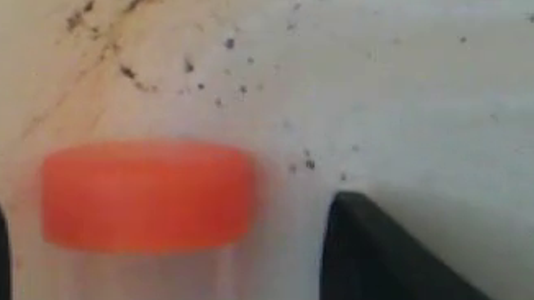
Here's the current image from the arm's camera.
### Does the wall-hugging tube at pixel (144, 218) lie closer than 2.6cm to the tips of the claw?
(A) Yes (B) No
A

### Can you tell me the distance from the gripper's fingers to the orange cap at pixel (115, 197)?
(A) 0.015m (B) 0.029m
A

